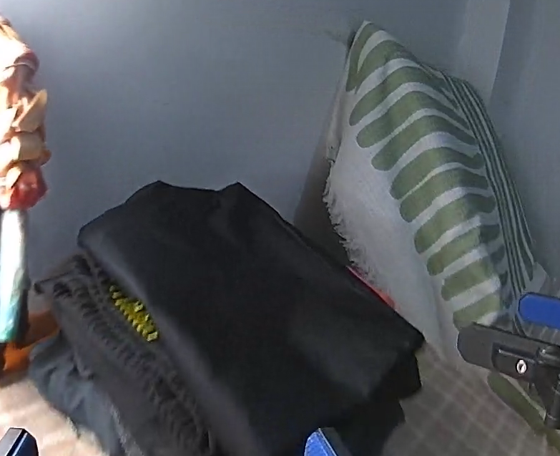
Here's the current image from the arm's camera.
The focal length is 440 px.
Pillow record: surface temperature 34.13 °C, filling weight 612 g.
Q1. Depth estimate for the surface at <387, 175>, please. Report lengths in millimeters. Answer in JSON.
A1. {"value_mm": 646}

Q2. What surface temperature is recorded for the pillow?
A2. The pillow's recorded surface temperature is 34.13 °C.

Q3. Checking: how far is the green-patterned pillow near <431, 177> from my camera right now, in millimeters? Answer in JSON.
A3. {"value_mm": 629}

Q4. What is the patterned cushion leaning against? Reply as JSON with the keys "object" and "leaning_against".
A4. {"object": "patterned cushion", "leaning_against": "wall"}

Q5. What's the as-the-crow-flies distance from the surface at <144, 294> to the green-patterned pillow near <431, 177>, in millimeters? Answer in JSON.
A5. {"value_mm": 496}

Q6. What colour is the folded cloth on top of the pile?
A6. The folded cloth on top of the pile is black.

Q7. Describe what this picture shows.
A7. A stack of dark folded cloth sits near a wall beside a patterned, fringed cushion, with a colourful ruffled object at the left edge and parts of a gripper at the lower edges.

